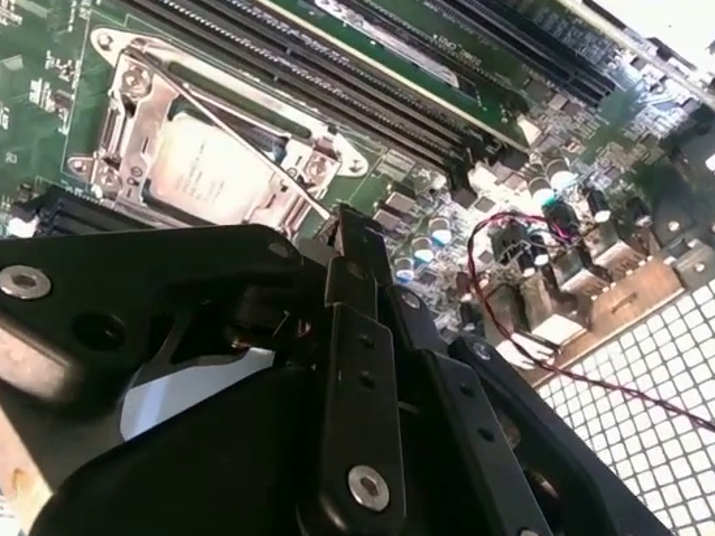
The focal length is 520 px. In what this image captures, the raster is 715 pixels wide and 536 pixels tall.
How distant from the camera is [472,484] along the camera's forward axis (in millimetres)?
70

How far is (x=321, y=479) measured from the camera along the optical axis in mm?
61

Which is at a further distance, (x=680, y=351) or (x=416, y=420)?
(x=680, y=351)

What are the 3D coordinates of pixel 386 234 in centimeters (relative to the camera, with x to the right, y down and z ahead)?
(1.2, -1.4, 21.6)

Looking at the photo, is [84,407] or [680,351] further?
[680,351]

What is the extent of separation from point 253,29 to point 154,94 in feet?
0.14

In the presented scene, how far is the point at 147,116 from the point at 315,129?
59 millimetres

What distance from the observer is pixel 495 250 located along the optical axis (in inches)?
8.47

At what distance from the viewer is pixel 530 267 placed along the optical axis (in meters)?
0.21

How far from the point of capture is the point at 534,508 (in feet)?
0.23

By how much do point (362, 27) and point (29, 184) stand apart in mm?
155

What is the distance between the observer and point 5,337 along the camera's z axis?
6.2cm

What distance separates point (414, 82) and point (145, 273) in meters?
0.09

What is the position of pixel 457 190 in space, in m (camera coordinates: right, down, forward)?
(0.035, -0.027, 0.179)

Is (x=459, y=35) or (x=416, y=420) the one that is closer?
(x=416, y=420)

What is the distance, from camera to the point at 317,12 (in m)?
0.13

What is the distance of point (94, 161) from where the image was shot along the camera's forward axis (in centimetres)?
19.2

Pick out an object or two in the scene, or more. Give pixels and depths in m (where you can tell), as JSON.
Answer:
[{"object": "thin wire lever", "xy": [284, 176]}, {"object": "cpu", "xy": [207, 169], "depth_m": 0.188}]
